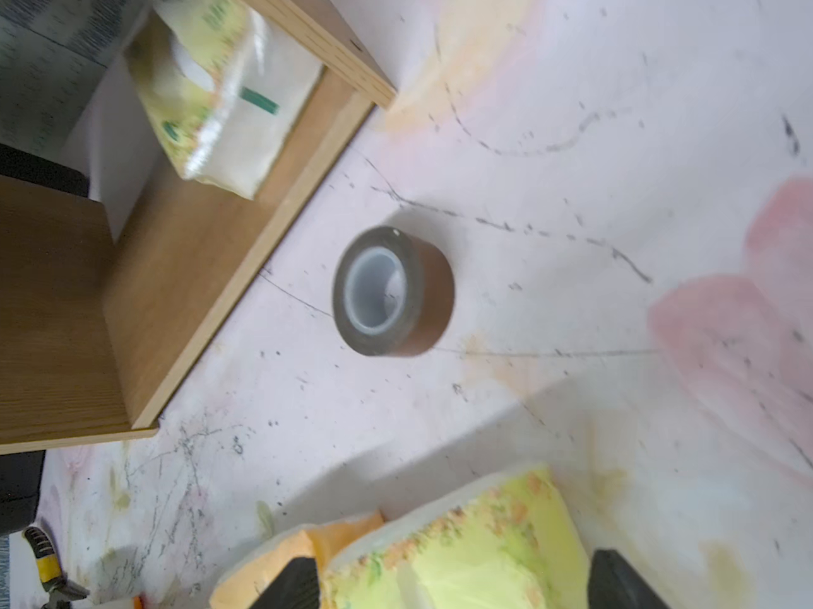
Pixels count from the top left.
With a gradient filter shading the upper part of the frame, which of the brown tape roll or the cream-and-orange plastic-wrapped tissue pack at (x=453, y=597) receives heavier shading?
The brown tape roll.
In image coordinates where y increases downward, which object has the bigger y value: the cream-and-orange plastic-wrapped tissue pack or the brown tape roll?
The cream-and-orange plastic-wrapped tissue pack.
